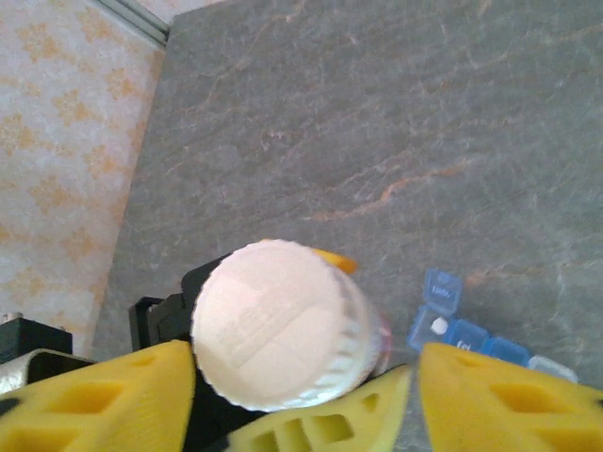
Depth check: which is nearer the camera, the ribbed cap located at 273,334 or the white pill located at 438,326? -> The ribbed cap
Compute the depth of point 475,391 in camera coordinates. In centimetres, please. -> 6.7 centimetres
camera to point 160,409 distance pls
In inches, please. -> 2.9 inches
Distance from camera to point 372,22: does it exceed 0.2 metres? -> Yep
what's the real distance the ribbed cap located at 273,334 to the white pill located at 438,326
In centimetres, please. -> 26.3 centimetres
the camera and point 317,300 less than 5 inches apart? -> Yep
